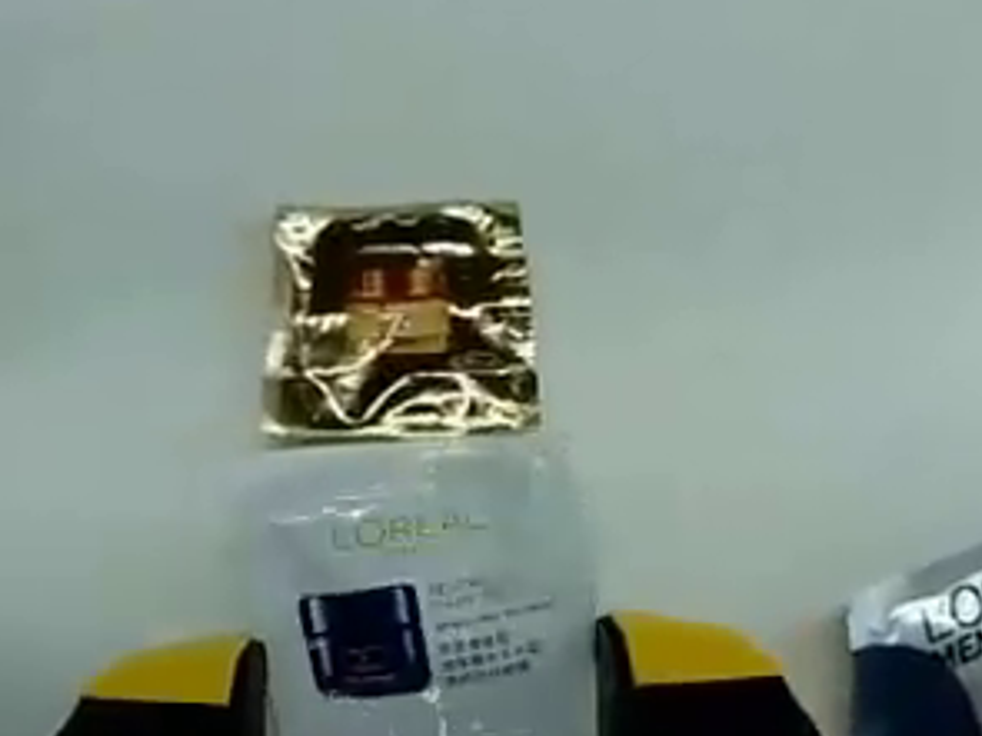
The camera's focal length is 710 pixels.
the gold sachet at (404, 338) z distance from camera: 16.7 centimeters
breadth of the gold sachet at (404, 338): 6.0 centimeters
